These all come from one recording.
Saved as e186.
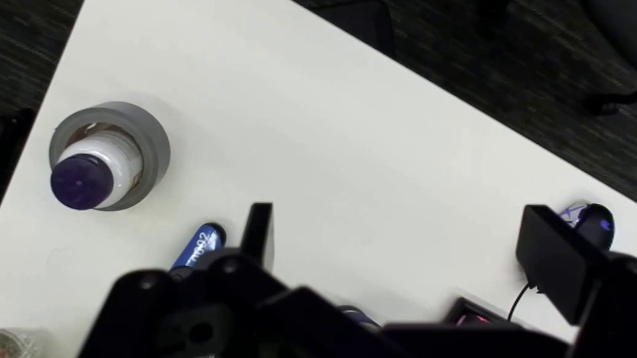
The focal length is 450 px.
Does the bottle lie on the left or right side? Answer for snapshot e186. Left.
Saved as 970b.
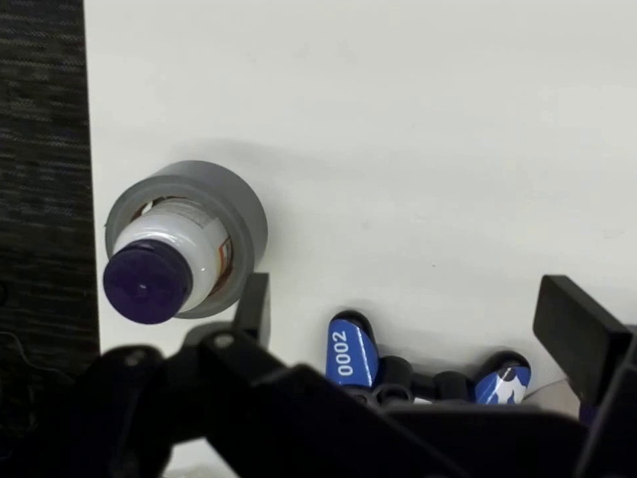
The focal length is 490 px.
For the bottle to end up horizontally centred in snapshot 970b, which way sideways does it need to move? Right.
